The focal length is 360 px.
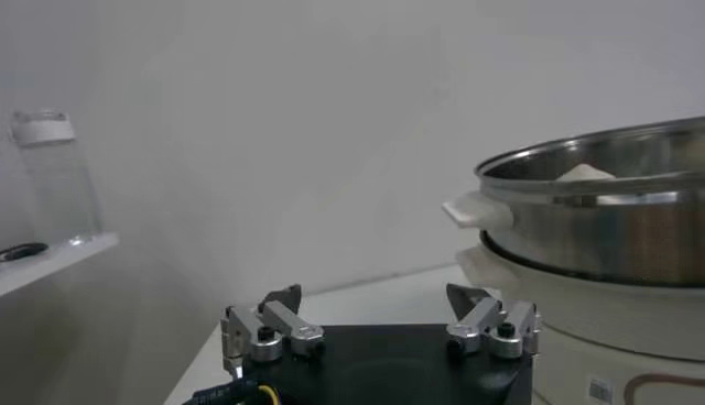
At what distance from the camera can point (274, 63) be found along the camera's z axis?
618 mm

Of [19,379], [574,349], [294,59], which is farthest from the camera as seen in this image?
[19,379]

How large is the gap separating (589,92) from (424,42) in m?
0.312

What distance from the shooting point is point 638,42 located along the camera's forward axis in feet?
2.049

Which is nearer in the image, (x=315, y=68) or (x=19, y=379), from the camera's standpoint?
(x=315, y=68)

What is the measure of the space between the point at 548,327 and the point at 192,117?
2.015ft

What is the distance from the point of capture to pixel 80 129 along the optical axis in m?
0.628

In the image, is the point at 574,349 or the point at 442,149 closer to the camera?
the point at 574,349

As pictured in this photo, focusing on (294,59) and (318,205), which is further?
(318,205)

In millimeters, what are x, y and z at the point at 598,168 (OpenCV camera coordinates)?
(292, -44, 431)

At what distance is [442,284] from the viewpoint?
626mm

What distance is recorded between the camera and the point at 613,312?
0.814 ft

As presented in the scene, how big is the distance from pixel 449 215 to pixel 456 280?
1.088ft

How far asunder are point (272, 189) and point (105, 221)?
31.7cm

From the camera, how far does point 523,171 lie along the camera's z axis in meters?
0.434

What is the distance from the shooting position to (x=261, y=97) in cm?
63.0

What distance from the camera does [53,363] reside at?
731 mm

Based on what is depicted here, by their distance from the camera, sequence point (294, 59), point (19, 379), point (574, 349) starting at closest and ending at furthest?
point (574, 349) < point (294, 59) < point (19, 379)

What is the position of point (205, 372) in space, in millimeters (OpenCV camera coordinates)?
(-214, 237, 510)

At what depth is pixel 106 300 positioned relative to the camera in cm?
70.2

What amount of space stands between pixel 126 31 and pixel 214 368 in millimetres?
560

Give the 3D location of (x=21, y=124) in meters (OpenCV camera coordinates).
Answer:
(-0.517, -0.125, 0.553)

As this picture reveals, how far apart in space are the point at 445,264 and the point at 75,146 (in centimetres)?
70.0
